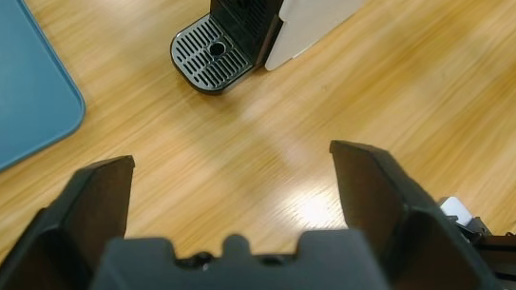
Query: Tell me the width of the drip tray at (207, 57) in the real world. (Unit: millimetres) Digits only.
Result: 85
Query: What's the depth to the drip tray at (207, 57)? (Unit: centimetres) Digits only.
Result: 33
